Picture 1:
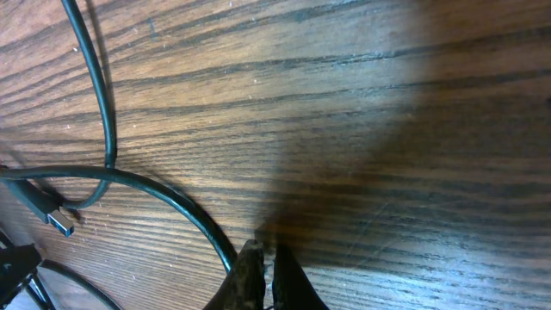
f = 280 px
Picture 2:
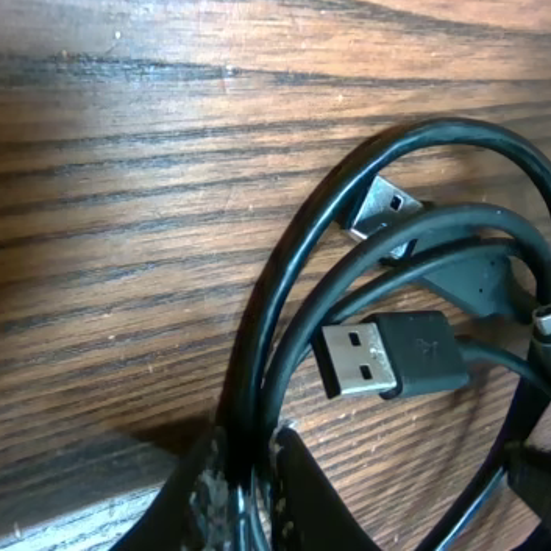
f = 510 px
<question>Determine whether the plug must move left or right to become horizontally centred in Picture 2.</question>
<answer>left</answer>
